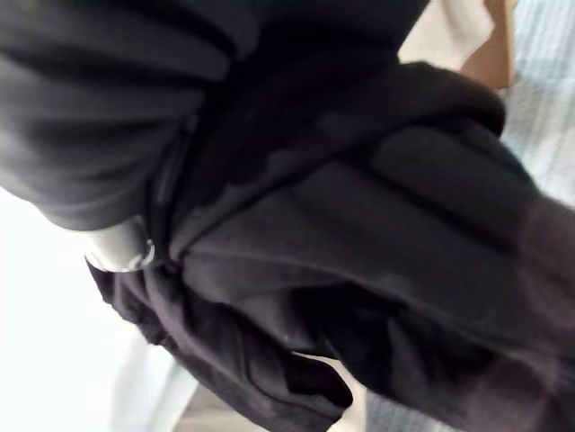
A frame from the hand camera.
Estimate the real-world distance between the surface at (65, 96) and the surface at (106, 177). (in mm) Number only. 18
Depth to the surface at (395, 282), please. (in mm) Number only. 69
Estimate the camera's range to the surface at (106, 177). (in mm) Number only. 63
